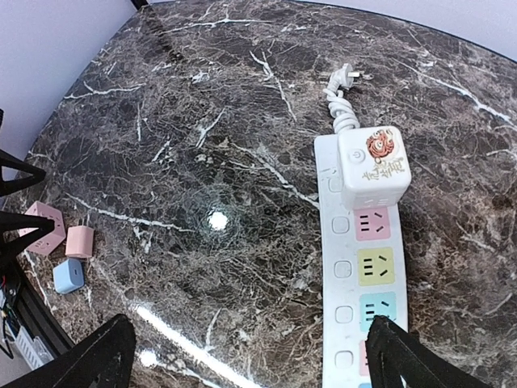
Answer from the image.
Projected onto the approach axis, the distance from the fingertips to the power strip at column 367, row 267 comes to 119 mm.
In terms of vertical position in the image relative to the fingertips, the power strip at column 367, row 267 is further up.
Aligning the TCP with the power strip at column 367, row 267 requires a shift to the right.
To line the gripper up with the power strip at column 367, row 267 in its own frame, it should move 105 mm to the right and 72 mm down.
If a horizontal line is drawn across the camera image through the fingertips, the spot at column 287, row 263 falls above it.
